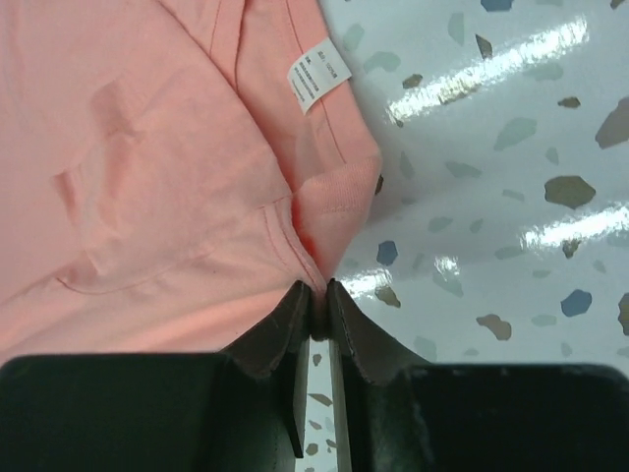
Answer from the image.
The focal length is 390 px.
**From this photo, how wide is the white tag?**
roughly 3.1 cm

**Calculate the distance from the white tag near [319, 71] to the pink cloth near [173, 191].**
About 12.0 cm.

